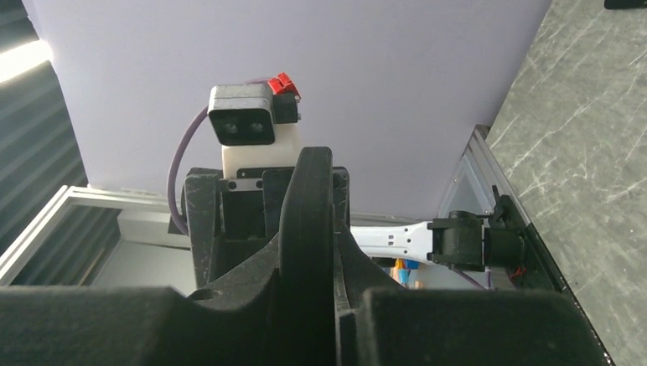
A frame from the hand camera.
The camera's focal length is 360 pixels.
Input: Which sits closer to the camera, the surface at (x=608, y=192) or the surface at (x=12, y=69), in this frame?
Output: The surface at (x=608, y=192).
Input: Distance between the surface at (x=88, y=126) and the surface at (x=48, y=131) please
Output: 2215 millimeters.
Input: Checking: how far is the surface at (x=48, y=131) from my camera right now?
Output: 2512 millimeters.
